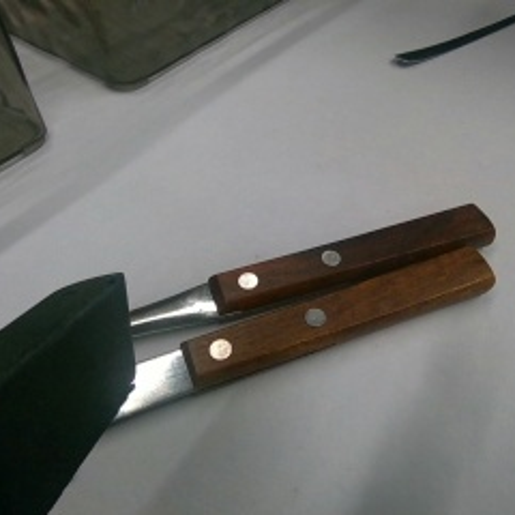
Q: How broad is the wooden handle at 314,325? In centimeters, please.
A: ~1.4cm
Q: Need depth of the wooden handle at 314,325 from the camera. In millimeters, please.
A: ~133mm
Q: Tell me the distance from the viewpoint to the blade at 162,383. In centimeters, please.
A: ~12.3cm
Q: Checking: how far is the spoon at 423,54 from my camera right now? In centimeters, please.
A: ~24.7cm
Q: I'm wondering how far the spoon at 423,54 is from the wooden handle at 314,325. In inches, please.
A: ~7.1in
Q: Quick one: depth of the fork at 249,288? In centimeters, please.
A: ~13.7cm
